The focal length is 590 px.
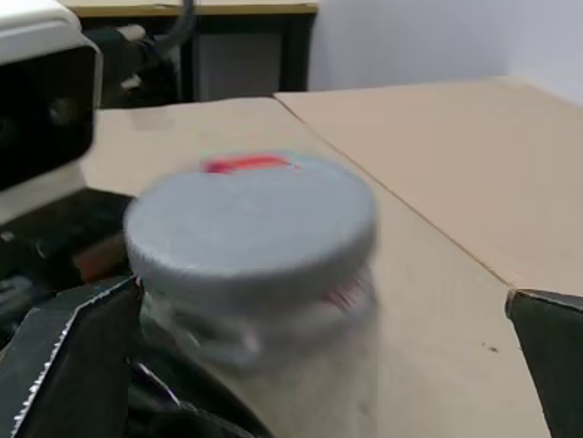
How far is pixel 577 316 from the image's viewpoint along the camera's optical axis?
83mm

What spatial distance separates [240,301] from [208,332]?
11 millimetres

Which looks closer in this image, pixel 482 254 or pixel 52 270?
pixel 52 270

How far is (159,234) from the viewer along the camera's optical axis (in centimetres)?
10.3

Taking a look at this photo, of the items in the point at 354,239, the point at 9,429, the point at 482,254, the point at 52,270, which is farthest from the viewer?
the point at 482,254

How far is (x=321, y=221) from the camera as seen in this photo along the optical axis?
0.343 ft

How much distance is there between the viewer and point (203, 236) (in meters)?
0.102

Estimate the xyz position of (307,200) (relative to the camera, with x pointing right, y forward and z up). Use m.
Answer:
(0.003, 0.111, 0.003)

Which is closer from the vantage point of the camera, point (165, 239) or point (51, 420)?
point (51, 420)

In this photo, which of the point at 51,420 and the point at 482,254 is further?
the point at 482,254

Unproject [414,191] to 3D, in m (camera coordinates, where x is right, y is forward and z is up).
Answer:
(0.101, 0.486, 0.022)

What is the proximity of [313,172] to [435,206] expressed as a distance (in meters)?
0.357

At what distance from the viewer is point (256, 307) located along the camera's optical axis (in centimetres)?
9.8

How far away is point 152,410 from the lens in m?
0.119

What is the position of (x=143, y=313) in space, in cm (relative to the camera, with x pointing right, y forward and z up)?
(-2.8, 11.2, -1.8)

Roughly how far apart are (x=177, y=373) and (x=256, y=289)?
3.3 cm

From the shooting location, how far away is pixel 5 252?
16.6 centimetres

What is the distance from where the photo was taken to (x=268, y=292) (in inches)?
3.78

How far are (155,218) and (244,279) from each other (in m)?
0.024

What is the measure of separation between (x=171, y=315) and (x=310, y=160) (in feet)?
0.147

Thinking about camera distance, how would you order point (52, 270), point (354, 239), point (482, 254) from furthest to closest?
point (482, 254)
point (52, 270)
point (354, 239)

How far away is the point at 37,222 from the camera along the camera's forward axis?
0.559ft
